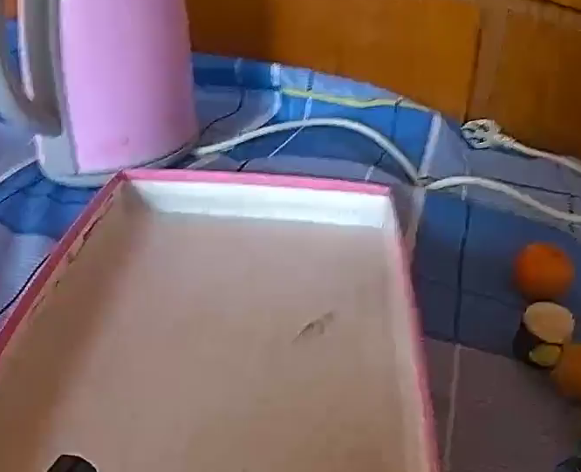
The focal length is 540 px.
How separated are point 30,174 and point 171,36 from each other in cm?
16.8

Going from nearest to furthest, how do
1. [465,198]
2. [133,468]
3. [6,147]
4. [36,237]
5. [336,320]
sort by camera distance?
[133,468], [336,320], [36,237], [465,198], [6,147]

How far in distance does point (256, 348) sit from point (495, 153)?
341mm

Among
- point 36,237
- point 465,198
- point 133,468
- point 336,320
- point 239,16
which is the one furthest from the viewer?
point 239,16

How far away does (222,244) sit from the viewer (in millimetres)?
334

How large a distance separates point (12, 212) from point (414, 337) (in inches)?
12.14

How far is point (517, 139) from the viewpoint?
0.525 meters

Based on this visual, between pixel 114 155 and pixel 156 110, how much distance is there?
0.153 feet

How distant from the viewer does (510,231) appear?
0.362m

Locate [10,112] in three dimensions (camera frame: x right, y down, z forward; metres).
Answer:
(-0.191, -0.089, 0.325)

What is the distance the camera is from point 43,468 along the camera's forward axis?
0.621 ft

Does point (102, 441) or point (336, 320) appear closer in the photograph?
point (102, 441)

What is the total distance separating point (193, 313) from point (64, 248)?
8.3cm

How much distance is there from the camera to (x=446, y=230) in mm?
361

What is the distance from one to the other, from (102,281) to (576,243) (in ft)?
1.083

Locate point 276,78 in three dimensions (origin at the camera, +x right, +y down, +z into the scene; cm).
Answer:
(-1.6, -16.3, 53.6)

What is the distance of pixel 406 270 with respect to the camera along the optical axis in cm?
27.1

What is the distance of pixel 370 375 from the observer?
0.246 m

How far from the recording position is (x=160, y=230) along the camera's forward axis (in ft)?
1.131

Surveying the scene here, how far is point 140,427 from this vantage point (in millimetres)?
214

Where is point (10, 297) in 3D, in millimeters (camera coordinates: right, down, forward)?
(-166, 32, 286)

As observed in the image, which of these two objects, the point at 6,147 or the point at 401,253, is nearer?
the point at 401,253

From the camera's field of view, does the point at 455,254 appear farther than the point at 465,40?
No
